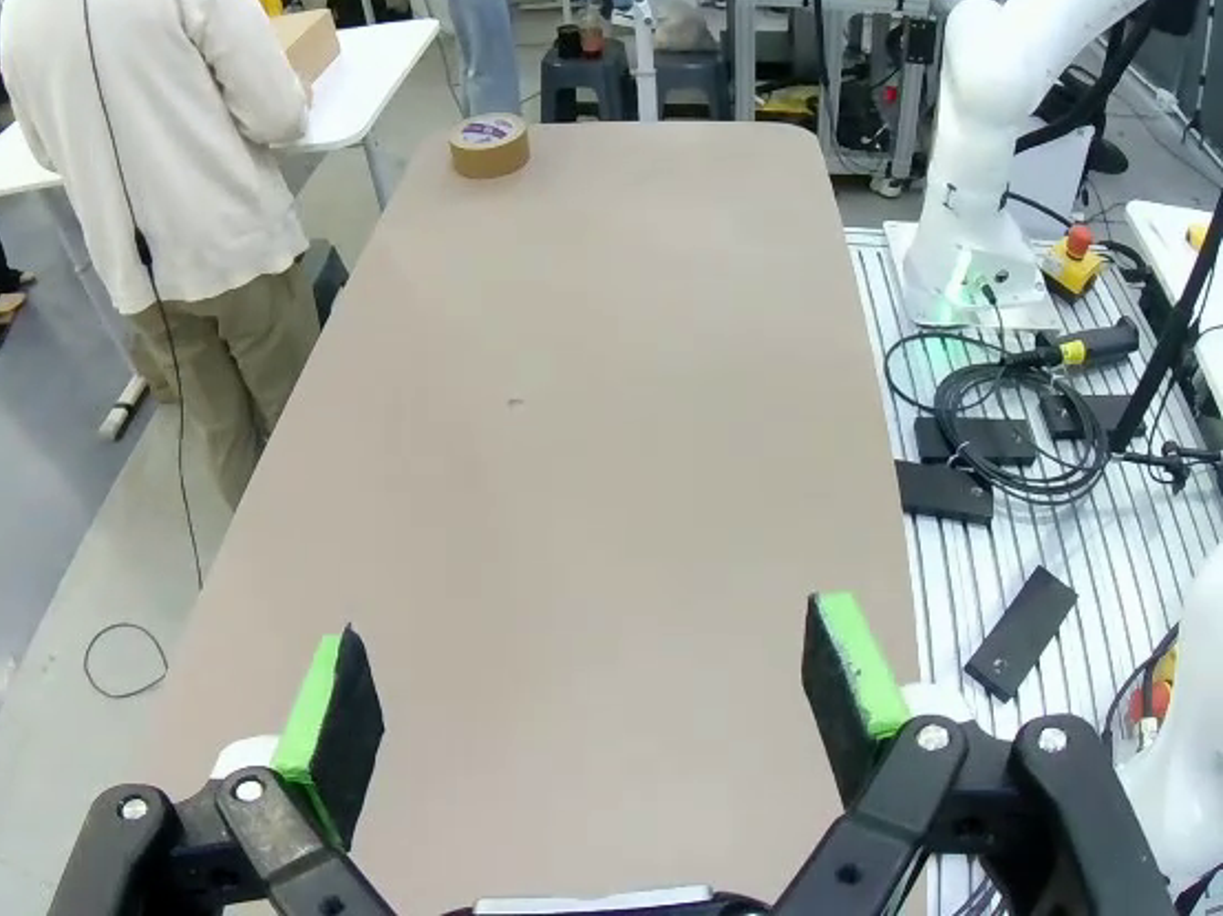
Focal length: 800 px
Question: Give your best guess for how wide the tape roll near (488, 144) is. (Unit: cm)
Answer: 10.7 centimetres

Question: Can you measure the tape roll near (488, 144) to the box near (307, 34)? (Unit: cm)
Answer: 59.1 centimetres

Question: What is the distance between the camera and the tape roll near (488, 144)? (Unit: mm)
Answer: 1053 millimetres

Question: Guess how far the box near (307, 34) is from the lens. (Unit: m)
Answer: 1.380 metres

